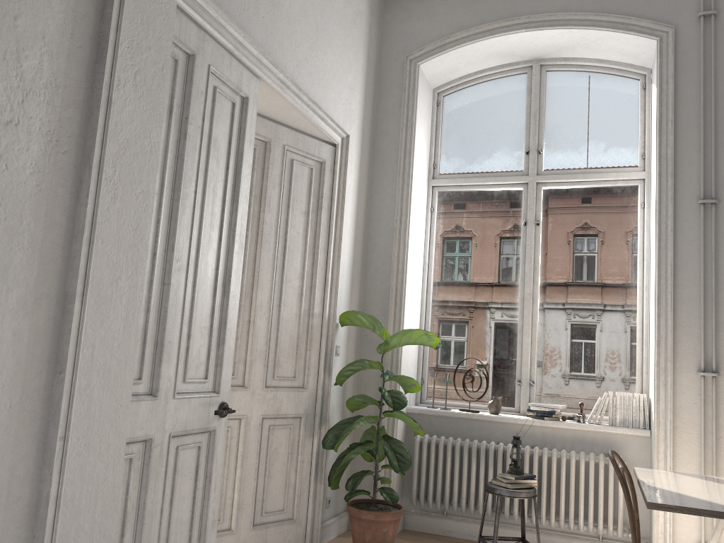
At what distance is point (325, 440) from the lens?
420cm

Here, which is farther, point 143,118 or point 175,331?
point 175,331

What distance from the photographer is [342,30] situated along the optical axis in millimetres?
4585

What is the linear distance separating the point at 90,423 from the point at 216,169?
1.40 meters

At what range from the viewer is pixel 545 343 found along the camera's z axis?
16.4ft

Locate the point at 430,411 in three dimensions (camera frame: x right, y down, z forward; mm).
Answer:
(537, 1062, 4936)

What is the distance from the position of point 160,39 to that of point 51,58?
2.07 feet

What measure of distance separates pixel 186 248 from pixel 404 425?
8.77 ft

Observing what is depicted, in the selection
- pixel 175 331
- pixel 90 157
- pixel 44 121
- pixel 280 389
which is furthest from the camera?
pixel 280 389

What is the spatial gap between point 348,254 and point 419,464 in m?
1.72

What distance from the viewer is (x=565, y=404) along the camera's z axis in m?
4.88

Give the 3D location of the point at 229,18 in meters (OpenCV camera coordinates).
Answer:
(-0.66, -1.28, 3.11)

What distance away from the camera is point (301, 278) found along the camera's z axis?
14.0ft

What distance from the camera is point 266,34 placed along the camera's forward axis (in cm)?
356

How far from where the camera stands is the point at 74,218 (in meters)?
2.28

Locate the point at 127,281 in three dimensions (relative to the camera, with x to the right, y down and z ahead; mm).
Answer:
(-952, 20, 2547)

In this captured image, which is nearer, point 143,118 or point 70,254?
point 70,254

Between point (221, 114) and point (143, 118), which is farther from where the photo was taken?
point (221, 114)

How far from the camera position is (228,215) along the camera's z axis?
3297mm

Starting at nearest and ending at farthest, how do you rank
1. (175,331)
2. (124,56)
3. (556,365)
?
(124,56) → (175,331) → (556,365)

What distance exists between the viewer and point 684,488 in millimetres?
3070

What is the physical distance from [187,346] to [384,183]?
2619 millimetres

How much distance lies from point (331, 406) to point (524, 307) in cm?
176
